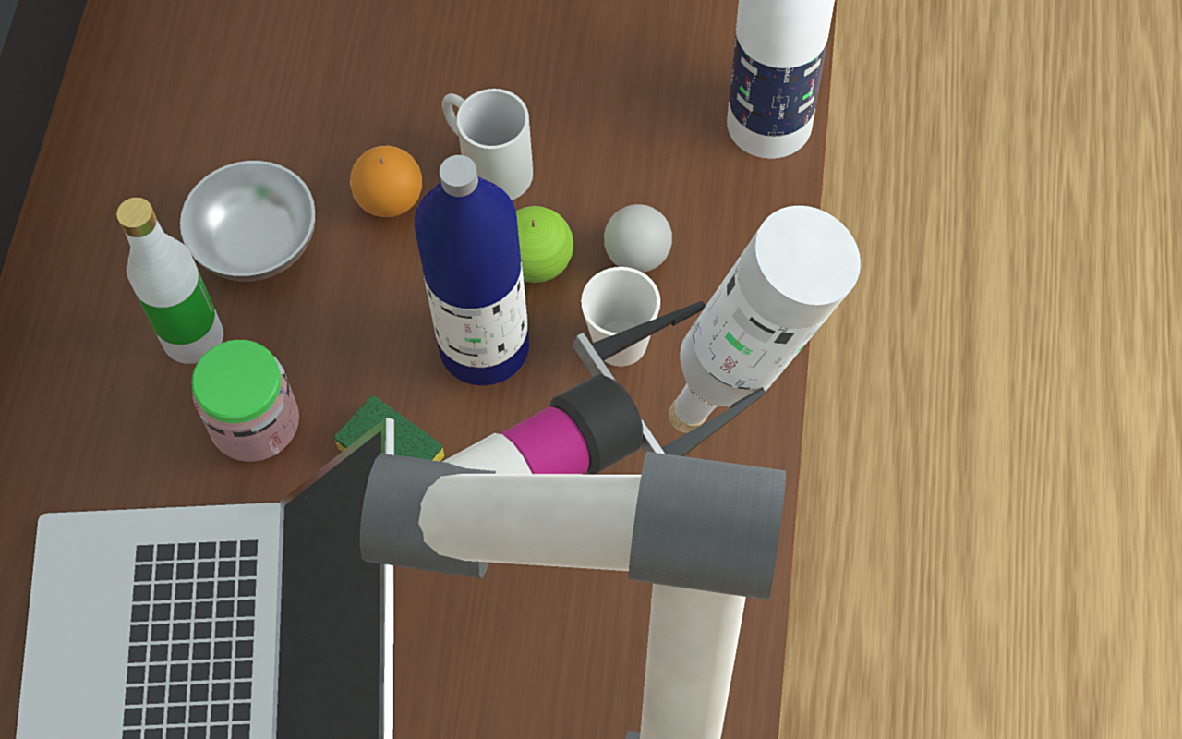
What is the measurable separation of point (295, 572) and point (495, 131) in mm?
505

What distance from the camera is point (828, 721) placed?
7.466 ft

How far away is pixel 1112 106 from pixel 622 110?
3.825 ft

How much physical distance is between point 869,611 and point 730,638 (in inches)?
49.92

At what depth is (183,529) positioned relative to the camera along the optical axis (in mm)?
1613

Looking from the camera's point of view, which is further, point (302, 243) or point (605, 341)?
point (302, 243)

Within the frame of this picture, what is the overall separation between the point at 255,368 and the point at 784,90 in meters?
0.568

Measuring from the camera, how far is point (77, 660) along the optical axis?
1.559 meters

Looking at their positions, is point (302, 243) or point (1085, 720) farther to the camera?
point (1085, 720)

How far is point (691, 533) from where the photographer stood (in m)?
1.000

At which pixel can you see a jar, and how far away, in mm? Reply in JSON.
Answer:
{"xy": [245, 400], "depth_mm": 1575}

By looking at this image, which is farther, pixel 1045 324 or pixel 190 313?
pixel 1045 324

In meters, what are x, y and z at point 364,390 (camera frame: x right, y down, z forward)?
(-0.218, 0.020, 1.687)

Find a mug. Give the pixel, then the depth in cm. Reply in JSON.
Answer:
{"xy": [494, 127], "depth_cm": 177.6}

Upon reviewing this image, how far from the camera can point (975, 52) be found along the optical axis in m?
2.743

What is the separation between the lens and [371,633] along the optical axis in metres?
1.406

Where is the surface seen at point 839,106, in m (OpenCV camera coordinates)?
(0.383, -0.404, 2.701)

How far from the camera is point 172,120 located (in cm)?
182.8

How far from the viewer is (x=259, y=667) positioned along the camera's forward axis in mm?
1554
